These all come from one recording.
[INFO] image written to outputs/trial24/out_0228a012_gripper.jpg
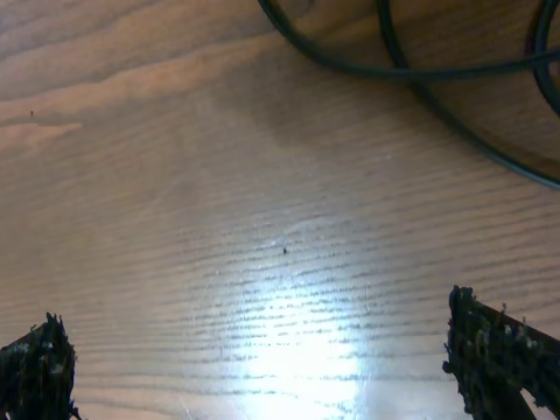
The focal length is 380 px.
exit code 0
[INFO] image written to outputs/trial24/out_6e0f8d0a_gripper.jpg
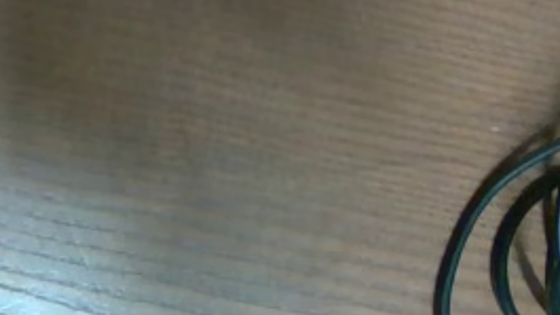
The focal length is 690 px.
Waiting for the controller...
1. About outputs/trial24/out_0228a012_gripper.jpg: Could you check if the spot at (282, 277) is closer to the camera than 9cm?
no
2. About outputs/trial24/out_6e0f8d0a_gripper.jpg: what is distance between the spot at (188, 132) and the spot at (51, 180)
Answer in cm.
5.0
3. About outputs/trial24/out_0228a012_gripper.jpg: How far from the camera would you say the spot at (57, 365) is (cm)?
8.6
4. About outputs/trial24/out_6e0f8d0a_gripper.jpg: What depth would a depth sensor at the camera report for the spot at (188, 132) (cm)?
23.6
